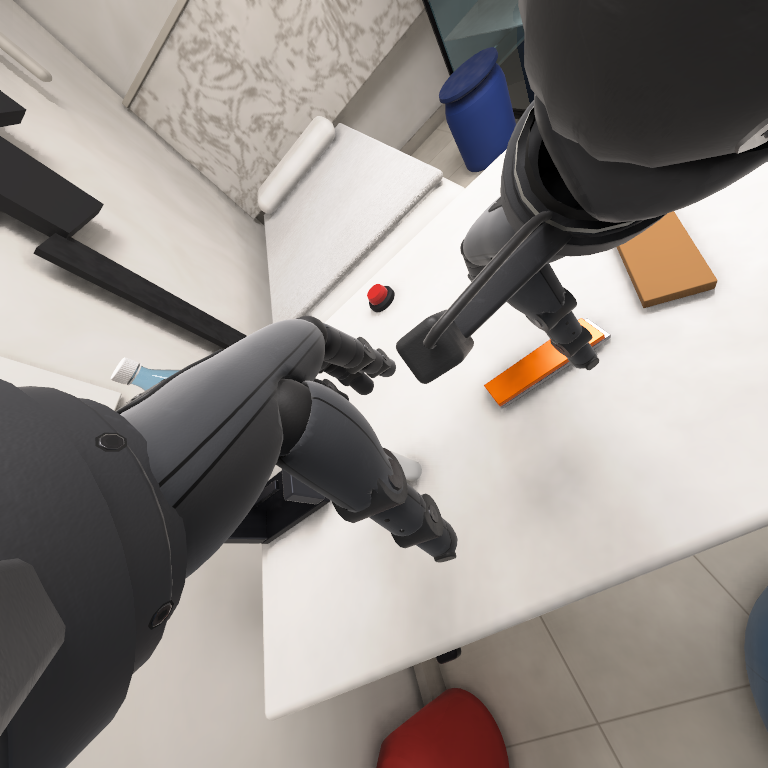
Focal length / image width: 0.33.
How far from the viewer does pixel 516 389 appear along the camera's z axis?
315mm

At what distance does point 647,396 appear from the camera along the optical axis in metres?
0.256

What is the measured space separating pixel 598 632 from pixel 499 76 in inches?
91.05

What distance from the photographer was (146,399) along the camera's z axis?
6.7 centimetres

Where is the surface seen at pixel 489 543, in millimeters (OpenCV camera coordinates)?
(106, 160, 283)

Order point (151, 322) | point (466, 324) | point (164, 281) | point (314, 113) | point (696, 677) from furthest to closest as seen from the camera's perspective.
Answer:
point (314, 113)
point (164, 281)
point (151, 322)
point (696, 677)
point (466, 324)

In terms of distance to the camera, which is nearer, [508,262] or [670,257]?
[508,262]

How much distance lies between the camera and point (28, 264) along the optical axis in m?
0.698

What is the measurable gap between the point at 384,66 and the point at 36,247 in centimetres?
253.9

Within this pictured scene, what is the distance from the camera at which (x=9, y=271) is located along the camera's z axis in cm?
65.4

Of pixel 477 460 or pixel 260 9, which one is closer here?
pixel 477 460

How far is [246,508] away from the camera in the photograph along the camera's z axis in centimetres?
6.7

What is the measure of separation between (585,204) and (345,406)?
10.6cm

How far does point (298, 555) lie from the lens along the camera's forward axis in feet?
1.388

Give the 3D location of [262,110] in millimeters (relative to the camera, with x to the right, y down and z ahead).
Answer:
(-823, -1852, 1913)

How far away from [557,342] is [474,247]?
9.0cm

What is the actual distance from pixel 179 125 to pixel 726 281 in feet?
9.162

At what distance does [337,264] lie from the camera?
1043 millimetres

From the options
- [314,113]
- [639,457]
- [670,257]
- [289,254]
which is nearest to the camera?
[639,457]

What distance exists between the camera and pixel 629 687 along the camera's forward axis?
64.8 centimetres

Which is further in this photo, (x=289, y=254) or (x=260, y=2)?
(x=260, y=2)

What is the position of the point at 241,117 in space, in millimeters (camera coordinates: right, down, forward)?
(-961, -1798, 1906)

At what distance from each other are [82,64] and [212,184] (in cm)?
76.0
